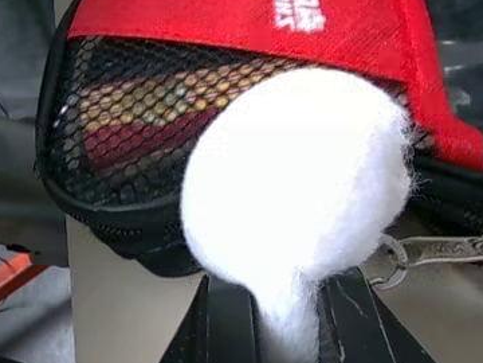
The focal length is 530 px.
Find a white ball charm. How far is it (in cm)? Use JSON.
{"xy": [297, 188], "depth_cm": 7.9}
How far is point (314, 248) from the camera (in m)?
0.077
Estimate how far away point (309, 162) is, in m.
0.080
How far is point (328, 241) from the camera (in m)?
0.077
